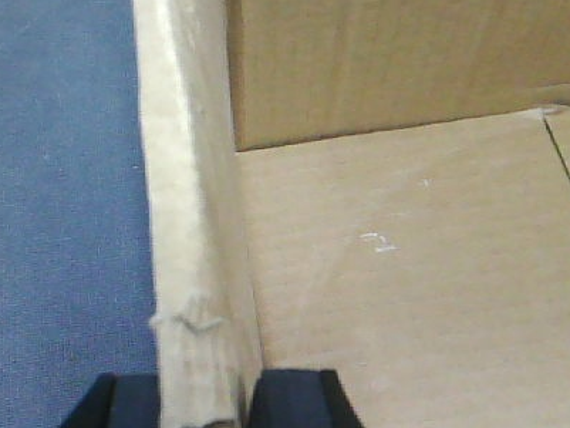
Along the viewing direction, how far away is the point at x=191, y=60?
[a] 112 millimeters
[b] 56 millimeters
a
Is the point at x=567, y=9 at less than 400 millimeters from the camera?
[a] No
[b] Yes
b
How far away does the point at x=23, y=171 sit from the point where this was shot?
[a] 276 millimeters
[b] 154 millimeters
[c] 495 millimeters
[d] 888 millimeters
c
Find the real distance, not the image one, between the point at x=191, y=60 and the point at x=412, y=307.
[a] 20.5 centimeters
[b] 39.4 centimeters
a
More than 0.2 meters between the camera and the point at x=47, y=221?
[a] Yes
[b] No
a
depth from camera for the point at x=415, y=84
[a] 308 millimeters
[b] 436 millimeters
a
